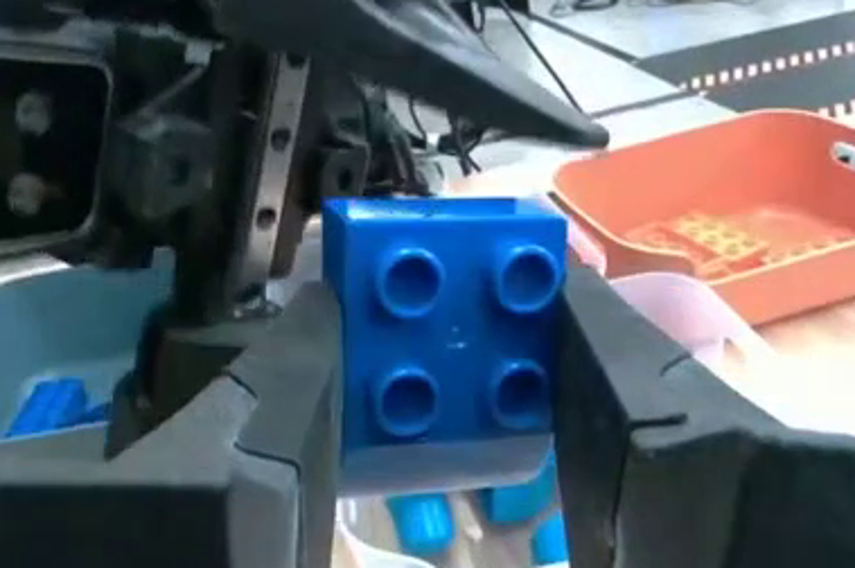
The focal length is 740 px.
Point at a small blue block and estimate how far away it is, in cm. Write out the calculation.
Position in the image: (422, 521)
Edge pixels: (395, 528), (451, 522)
Size in pixels = √((451 − 395)² + (528 − 522)²) = 56 px
Real size ≈ 2.6 cm
Distance from the camera = focal length × real size ÷ size in pixels = 740 × 2.6 ÷ 56 = 34.4 cm
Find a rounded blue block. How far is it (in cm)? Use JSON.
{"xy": [407, 267], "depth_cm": 9.7}
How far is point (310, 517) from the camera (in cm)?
7.1
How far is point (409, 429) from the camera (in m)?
0.09
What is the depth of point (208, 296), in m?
0.18
